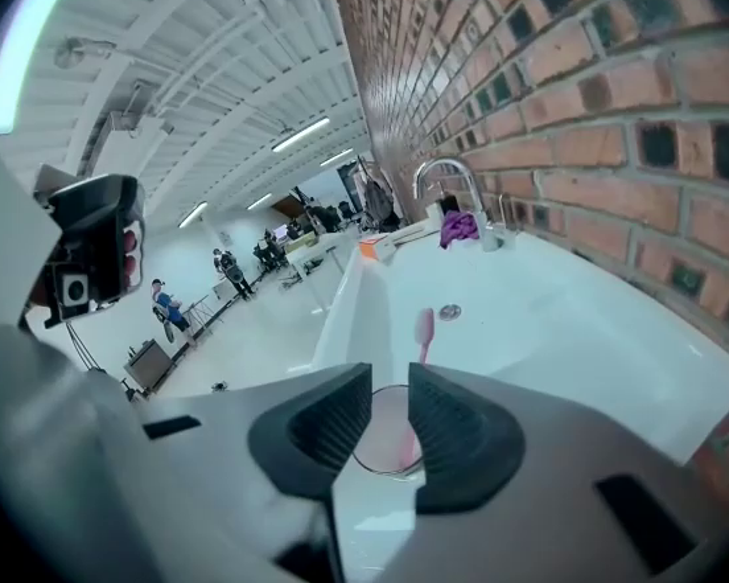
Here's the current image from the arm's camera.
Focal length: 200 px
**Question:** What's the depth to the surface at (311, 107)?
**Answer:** 2747 mm.

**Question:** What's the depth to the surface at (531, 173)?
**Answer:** 245 mm.

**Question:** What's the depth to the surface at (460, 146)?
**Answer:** 449 mm.

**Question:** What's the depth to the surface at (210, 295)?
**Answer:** 4677 mm.

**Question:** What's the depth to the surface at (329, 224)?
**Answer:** 4738 mm.

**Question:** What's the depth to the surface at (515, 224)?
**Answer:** 368 mm.

